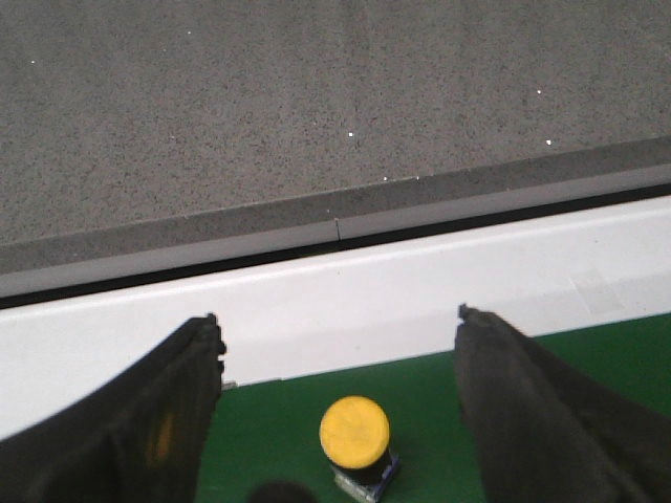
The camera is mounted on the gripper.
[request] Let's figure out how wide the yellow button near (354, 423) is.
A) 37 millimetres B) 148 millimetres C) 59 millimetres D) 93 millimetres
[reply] A
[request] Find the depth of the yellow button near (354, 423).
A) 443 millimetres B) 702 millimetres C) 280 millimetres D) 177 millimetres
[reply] C
